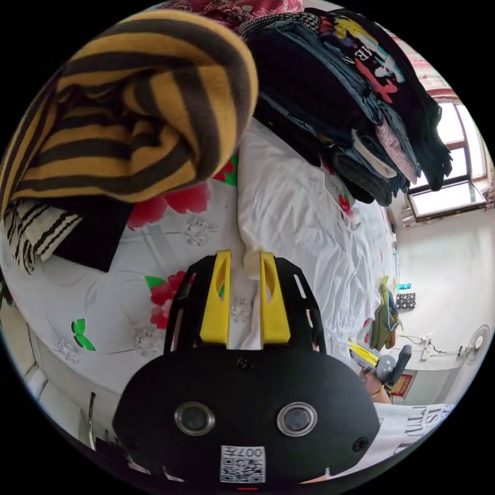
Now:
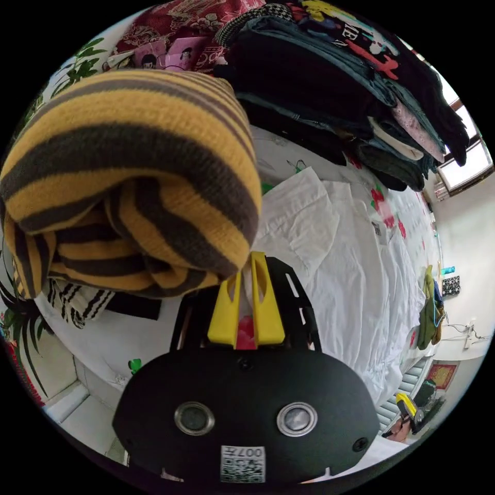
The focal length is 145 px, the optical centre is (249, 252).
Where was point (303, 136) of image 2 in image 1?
[286, 131]
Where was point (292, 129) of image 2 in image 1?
[278, 122]
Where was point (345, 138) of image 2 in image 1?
[325, 143]
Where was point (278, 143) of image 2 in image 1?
[262, 131]
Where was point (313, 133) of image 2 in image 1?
[296, 131]
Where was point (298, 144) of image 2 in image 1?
[280, 137]
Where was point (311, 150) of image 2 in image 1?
[290, 145]
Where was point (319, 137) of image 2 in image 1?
[301, 136]
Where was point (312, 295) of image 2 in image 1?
hidden
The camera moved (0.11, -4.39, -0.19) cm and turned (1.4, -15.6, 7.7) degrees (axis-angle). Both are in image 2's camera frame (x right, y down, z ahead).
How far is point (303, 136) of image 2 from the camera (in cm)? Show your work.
Same point in image 1: (286, 131)
Lens distortion: too large to triangulate
Depth by eye: about 28.6 cm
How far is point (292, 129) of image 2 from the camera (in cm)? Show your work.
Same point in image 1: (278, 122)
Lens distortion: too large to triangulate
Depth by eye: about 27.8 cm
